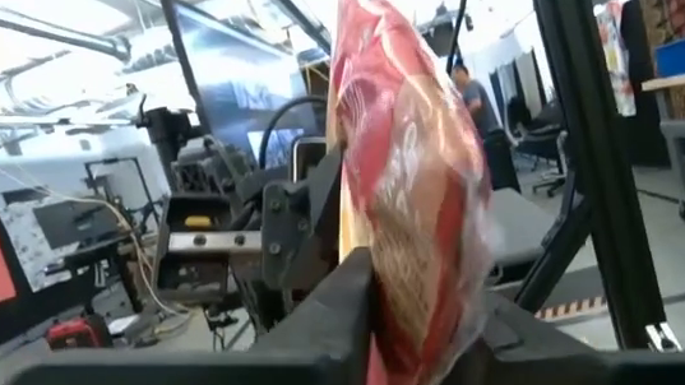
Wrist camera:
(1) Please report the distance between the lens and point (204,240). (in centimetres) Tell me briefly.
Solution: 22.3 centimetres from the camera.
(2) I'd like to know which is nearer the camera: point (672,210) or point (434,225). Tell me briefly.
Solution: Point (434,225), I think.
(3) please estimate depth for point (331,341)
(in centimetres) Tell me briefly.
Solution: Estimated at 6.1 centimetres.
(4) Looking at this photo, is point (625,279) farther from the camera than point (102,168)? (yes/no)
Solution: no
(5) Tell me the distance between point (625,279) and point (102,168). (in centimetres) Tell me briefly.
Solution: Roughly 526.5 centimetres in a straight line.
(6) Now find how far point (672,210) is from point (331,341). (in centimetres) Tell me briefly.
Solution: Best guess: 327.3 centimetres.
